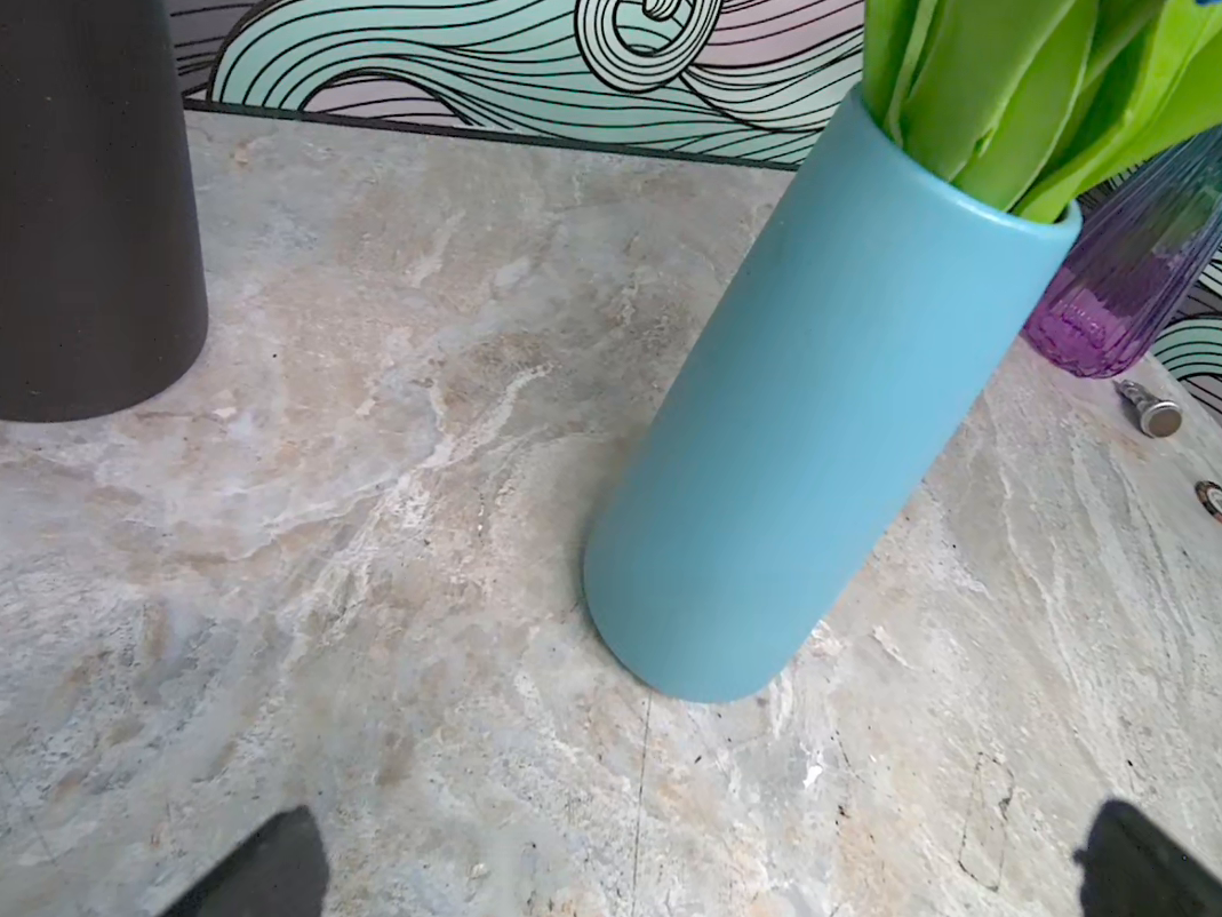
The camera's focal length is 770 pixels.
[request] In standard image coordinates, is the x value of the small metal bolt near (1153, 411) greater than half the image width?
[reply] yes
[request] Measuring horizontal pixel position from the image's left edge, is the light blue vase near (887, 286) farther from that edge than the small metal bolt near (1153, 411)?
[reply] no
